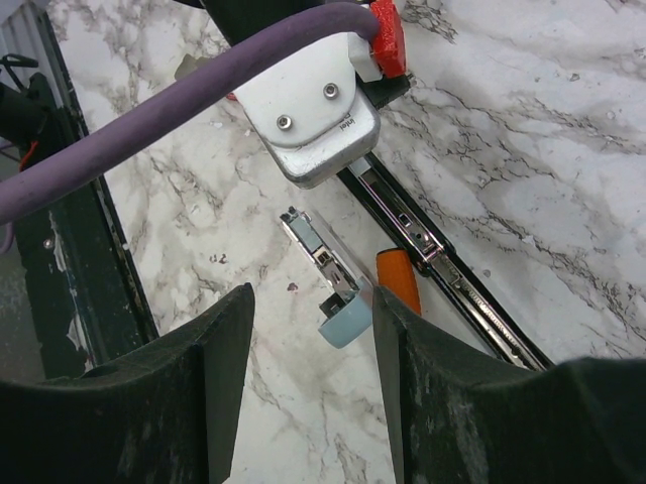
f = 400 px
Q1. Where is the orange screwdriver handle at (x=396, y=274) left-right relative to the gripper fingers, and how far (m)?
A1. right by 0.056m

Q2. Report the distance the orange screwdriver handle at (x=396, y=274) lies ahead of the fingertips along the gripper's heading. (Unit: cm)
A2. around 8.5cm

